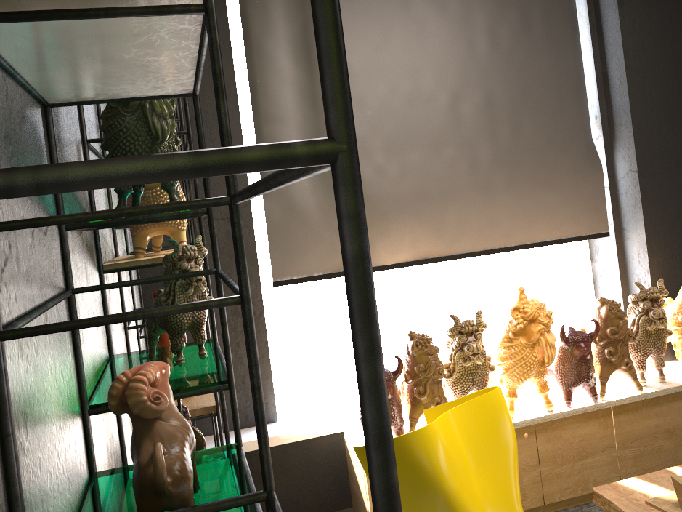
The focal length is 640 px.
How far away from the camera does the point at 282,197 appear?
141 inches

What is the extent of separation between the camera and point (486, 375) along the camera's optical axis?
129 inches

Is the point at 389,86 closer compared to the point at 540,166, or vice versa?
the point at 389,86

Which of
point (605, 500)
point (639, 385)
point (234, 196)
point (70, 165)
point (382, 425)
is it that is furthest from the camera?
point (639, 385)

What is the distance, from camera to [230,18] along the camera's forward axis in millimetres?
3731

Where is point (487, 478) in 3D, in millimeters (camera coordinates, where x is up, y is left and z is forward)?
(-842, -557, 2512)

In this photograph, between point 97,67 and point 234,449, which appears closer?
point 97,67

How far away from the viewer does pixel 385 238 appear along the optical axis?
3715mm

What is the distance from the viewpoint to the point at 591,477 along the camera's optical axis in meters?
3.43

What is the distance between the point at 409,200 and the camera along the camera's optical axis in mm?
3745

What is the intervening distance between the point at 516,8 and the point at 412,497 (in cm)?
296

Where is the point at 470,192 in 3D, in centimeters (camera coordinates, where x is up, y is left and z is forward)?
(38, -78, 385)

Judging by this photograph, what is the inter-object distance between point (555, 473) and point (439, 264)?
1377 millimetres

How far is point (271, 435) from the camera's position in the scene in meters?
3.43

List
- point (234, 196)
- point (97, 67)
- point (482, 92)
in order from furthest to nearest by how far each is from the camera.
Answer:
point (482, 92) → point (97, 67) → point (234, 196)

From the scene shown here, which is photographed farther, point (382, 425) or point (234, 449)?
point (234, 449)

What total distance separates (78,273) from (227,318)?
2255 millimetres

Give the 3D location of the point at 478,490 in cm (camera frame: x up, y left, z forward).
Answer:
(-86, -51, 245)

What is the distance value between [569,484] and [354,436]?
1128 mm

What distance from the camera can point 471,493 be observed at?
2.40m

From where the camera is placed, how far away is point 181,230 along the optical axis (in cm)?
182

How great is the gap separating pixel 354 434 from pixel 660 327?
172 cm

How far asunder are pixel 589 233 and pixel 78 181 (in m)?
4.20
